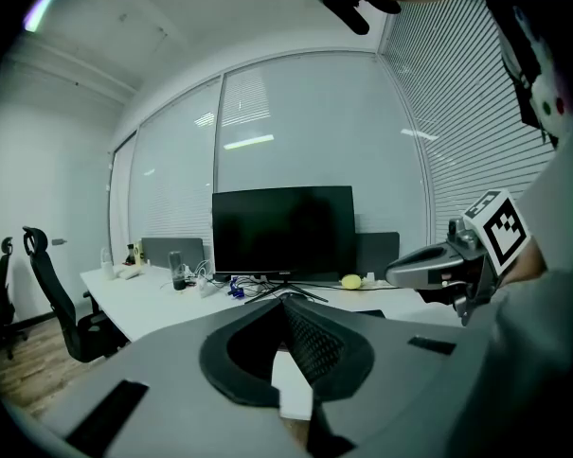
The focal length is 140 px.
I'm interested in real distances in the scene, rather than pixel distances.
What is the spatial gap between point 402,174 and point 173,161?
1610 mm

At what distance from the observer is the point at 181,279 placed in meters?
0.626

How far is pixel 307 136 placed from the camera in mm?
720

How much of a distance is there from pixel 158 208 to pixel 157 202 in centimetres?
5.5

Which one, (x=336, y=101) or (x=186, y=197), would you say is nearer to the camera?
(x=336, y=101)

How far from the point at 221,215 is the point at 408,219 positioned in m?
0.934

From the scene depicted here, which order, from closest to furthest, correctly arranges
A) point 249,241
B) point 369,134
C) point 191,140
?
1. point 249,241
2. point 369,134
3. point 191,140

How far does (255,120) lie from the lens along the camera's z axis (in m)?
0.776

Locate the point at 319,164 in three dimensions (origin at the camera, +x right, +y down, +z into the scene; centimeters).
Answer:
(17.8, -34.6, 71.7)

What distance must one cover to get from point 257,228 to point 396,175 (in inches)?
30.21

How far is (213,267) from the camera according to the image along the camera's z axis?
0.847m

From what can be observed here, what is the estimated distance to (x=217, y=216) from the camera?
578mm

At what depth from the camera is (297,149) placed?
2.412ft

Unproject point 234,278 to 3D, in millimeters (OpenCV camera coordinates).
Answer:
(-269, 259, 692)

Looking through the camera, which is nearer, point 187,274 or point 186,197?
point 187,274

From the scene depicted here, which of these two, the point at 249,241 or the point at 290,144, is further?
the point at 290,144

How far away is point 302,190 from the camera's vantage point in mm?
581

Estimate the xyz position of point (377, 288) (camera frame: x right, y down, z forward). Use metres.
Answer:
(0.413, 0.268, 0.563)

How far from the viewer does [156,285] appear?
2.031ft

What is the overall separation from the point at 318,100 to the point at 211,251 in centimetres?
117.4

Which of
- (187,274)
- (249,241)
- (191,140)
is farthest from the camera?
(191,140)

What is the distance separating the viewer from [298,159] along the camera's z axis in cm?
73.8

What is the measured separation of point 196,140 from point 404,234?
4.933 ft
